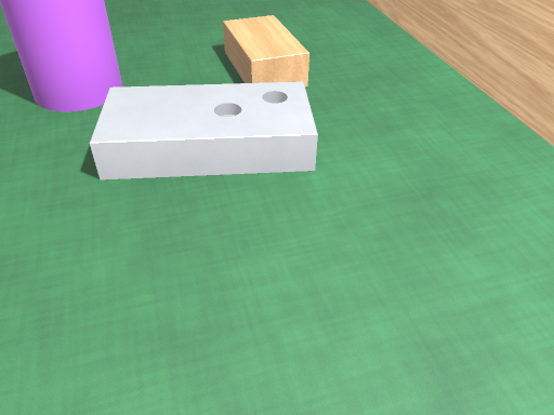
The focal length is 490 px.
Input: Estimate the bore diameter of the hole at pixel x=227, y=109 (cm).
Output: 1.7
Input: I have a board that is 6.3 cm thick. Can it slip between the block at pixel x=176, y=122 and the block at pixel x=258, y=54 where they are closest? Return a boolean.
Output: false
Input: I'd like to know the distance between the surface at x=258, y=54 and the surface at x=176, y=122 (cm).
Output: 10.6
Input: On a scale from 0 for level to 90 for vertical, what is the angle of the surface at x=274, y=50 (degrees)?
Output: 0
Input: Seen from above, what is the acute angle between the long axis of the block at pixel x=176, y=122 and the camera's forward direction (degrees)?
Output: 85
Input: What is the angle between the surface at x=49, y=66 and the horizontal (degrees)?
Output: 90
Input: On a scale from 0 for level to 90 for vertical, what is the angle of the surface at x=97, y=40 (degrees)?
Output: 90
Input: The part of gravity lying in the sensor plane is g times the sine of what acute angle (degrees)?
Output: 49
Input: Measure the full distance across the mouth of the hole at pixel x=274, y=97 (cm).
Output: 1.7
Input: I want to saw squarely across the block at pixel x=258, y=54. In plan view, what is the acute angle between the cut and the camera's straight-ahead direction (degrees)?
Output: 71
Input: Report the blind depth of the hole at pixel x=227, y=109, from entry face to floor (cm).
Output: 0.8
